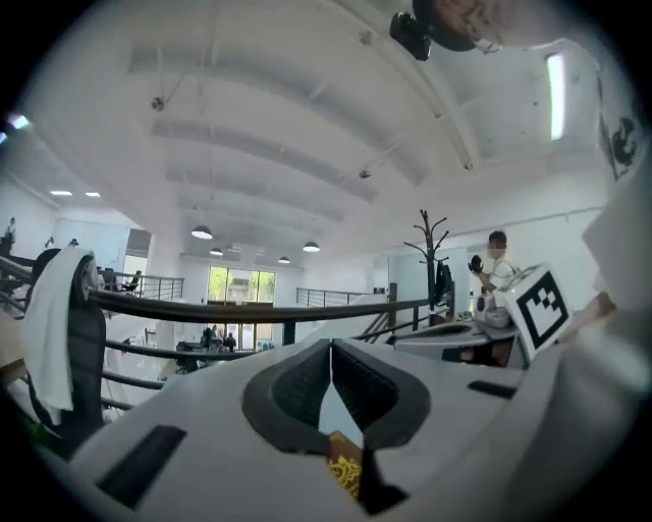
Which is at a greater distance from the camera, point (229,205) or point (285,330)?
point (229,205)
Which is at a greater distance from the camera, point (335,138) or point (329,152)?
point (329,152)
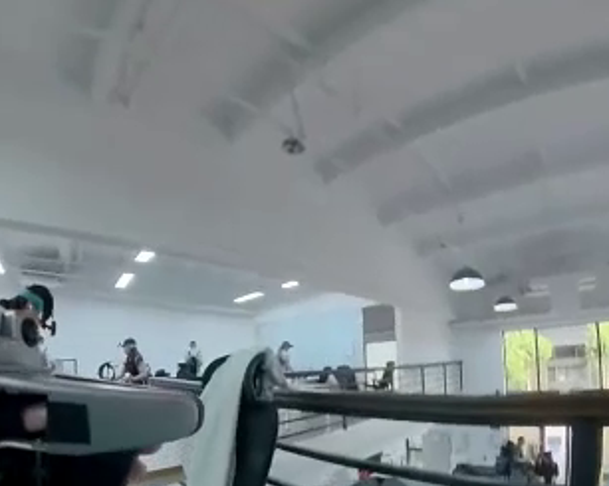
Which is at a greater distance from the camera, point (157,229) or point (425,153)?
point (425,153)
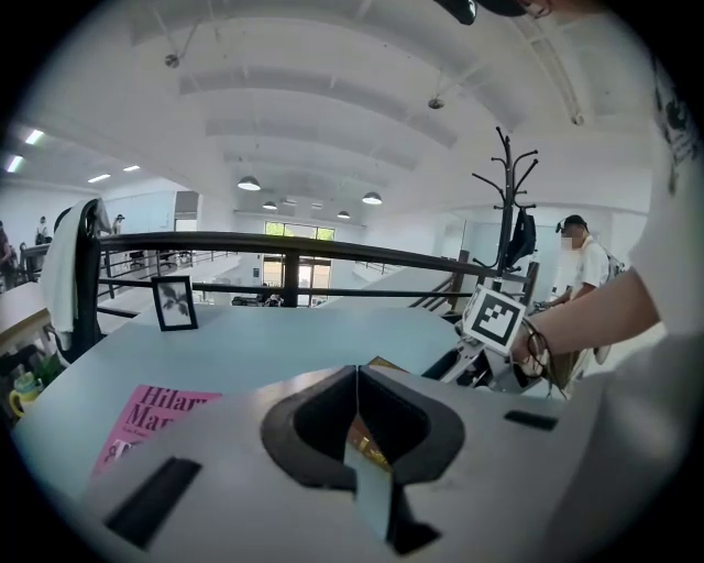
Which is at a greater distance from the camera, point (220,243) or point (245,219)?
point (245,219)
